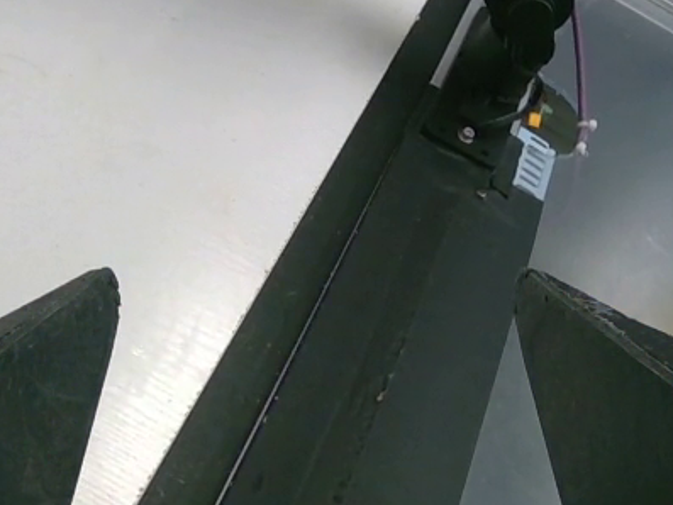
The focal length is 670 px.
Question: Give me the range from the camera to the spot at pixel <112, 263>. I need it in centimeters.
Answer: Approximately 40.8 centimeters.

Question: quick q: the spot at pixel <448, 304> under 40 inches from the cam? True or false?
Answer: true

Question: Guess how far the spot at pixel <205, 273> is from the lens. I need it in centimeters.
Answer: Maybe 42.6 centimeters.

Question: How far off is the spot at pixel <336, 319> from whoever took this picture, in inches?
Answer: Maybe 17.3 inches.

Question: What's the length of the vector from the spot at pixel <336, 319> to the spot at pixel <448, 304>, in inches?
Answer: That's roughly 3.3 inches.

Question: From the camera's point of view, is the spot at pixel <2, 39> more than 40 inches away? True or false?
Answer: false

